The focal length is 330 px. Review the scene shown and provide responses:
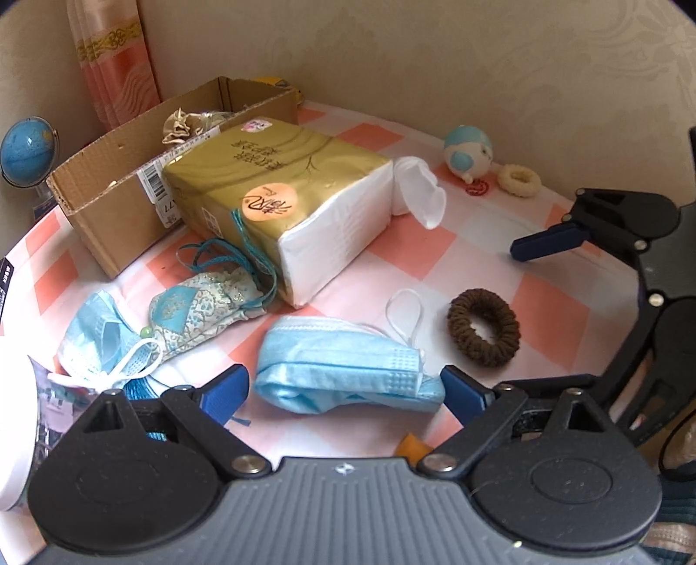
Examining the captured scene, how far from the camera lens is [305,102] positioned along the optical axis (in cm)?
39.6

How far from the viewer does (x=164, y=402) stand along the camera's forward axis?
0.081m

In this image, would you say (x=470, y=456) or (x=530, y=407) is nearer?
(x=470, y=456)

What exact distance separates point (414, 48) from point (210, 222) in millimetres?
278

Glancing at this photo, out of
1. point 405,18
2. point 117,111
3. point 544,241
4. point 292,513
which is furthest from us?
point 117,111

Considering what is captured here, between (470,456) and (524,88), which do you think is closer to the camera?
(470,456)

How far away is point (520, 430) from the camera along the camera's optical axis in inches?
3.22

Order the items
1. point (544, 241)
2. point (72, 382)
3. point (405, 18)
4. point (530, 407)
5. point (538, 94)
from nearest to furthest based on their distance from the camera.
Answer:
point (530, 407), point (72, 382), point (544, 241), point (538, 94), point (405, 18)

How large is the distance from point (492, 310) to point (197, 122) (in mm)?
262

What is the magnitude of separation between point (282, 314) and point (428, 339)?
0.281ft

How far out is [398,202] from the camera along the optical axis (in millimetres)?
215

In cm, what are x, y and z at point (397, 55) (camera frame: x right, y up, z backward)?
(5.9, 26.1, -28.4)

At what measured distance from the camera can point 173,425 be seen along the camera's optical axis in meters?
0.084

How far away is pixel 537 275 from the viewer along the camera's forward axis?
0.201 metres

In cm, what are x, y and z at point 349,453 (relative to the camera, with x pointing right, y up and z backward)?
(0.2, -7.7, -14.0)

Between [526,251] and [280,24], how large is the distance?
423 millimetres

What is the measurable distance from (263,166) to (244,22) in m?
0.395

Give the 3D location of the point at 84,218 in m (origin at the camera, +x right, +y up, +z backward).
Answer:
(-0.173, 0.049, -0.160)

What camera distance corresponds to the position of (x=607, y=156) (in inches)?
8.29

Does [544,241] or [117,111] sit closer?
[544,241]

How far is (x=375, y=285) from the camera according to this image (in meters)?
0.201

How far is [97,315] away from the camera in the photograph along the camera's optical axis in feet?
0.461

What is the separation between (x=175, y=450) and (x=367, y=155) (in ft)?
0.599
